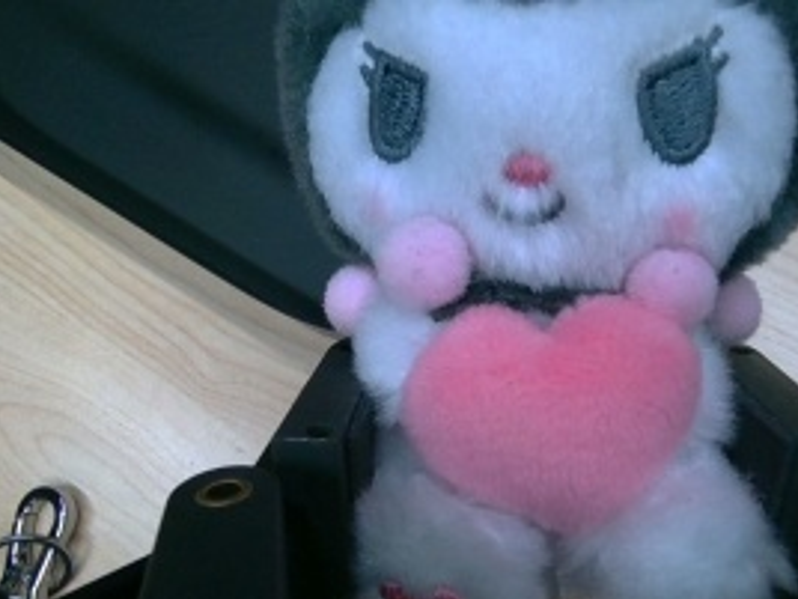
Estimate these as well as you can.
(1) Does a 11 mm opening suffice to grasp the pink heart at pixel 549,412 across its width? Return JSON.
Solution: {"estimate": false}
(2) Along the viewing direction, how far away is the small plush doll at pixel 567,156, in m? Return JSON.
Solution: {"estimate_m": 0.060}
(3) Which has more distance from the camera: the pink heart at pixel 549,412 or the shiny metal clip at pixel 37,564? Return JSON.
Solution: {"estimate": "shiny metal clip"}
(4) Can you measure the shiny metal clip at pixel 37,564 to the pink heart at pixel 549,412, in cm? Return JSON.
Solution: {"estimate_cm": 25.4}
